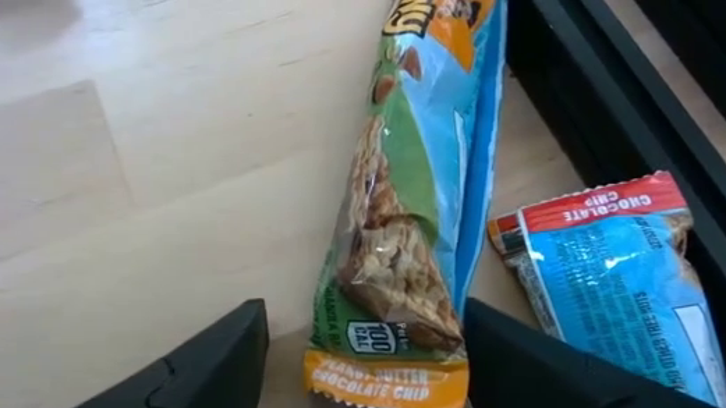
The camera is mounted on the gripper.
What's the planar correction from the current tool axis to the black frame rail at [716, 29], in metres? 0.103 m right and 0.068 m up.
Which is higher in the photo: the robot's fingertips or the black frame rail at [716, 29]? The black frame rail at [716, 29].
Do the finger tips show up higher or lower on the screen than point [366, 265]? Lower.
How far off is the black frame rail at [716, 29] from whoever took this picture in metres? Around 0.131 m.
